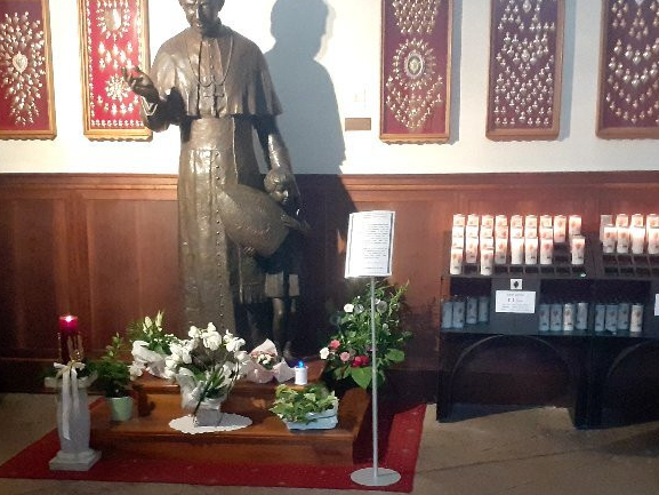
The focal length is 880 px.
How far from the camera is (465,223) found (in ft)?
17.0

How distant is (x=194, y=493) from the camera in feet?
13.3

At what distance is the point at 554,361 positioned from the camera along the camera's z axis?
5.42 meters

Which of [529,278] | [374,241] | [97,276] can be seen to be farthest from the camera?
[97,276]

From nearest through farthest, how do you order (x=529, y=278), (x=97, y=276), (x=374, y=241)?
(x=374, y=241), (x=529, y=278), (x=97, y=276)

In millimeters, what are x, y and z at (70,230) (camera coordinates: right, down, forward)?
(-1691, -108, 5777)

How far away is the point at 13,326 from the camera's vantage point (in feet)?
19.3

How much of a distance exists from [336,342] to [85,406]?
4.71ft

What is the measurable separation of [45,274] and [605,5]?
3.85 meters

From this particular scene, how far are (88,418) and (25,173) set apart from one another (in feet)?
6.89

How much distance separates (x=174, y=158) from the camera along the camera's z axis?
5.74 meters

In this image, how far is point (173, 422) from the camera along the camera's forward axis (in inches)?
180

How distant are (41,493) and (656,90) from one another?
4059mm

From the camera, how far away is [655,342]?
4897 mm

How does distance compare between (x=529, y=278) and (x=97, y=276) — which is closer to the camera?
(x=529, y=278)

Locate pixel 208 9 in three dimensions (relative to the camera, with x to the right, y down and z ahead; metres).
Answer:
(-0.65, -1.27, 4.87)

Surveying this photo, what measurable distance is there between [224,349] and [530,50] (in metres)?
2.57

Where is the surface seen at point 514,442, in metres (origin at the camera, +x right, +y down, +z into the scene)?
(1.02, 1.07, 4.79)

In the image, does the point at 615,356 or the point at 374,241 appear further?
the point at 615,356

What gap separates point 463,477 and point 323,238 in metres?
1.91

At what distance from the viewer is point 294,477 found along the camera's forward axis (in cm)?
421

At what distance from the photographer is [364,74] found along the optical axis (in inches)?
218

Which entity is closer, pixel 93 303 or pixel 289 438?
pixel 289 438
